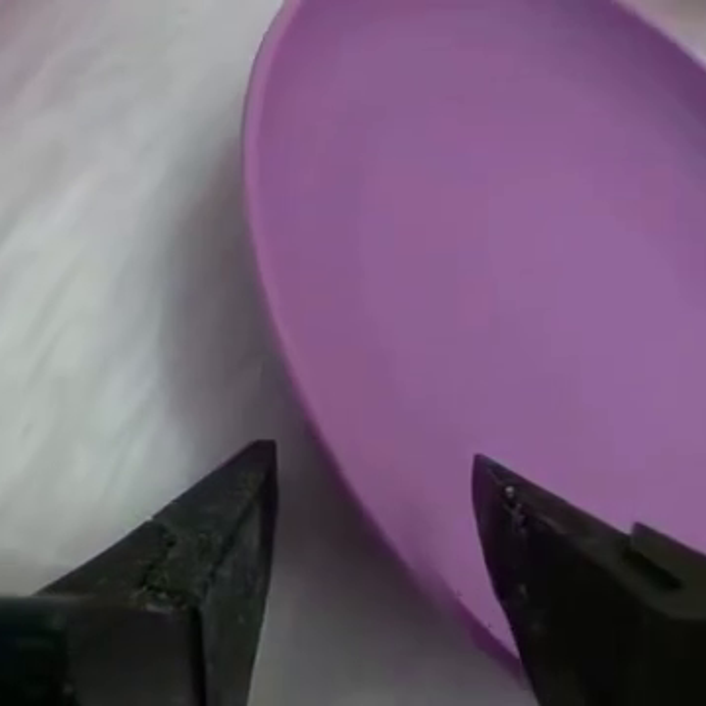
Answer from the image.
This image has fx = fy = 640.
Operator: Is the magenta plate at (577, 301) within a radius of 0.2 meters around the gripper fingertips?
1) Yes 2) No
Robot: 1)
